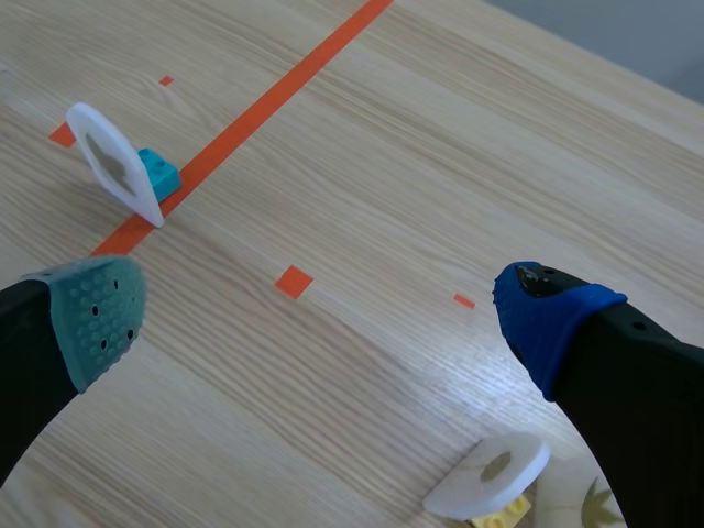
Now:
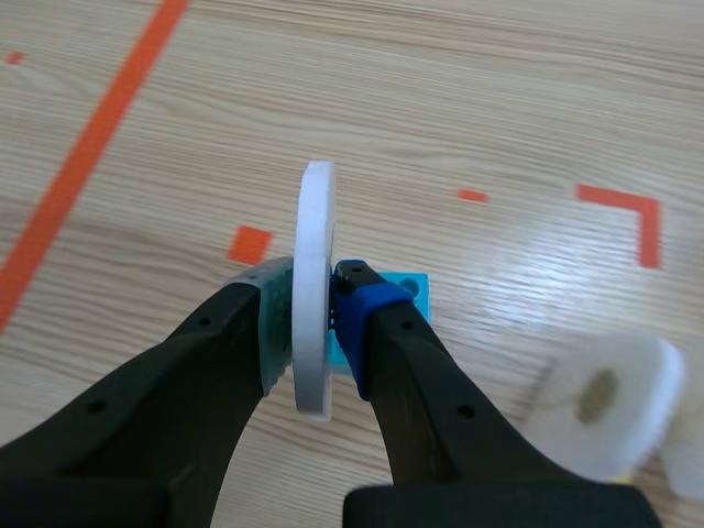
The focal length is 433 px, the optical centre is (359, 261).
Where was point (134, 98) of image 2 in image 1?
[245, 143]
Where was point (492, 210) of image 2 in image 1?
[474, 317]
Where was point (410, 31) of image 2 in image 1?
[460, 163]
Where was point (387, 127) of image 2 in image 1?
[420, 229]
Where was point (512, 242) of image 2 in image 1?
[480, 345]
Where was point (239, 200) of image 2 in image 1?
[296, 246]
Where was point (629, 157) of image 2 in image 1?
hidden
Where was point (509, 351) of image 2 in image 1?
[453, 422]
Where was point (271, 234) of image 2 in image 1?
[310, 279]
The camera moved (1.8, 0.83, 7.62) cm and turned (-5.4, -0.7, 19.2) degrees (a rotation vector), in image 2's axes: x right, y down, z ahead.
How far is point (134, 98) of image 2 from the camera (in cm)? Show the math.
Same point in image 1: (245, 143)
Lens distortion: small
Without the rotation = (245, 143) rotated by (5.4, 0.7, -19.2) degrees = (208, 144)
Shift in x = 208 − 134 = 74 px
Pixels from centre = 208 − 359 = -151 px
Depth = (focal length × move right − pixels from centre × move ahead) / shift = (433 × 1.8 − (-151) × 7.62) / 74 = (779.4 − (-1150.62)) / 74 = 1930.02 / 74 = 26.1 cm
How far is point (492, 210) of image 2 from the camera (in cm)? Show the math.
Same point in image 1: (474, 317)
Lens distortion: small
Without the rotation = (474, 317) rotated by (5.4, 0.7, -19.2) degrees = (484, 235)
Shift in y = 235 − 210 = 25 px
Pixels from centre = 235 − 261 = -26 px
Depth = (focal length × move down − pixels from centre × move ahead) / shift = (433 × 0.83 − (-26) × 7.62) / 25 = (359.39 − (-198.12)) / 25 = 557.51 / 25 = 22.3 cm
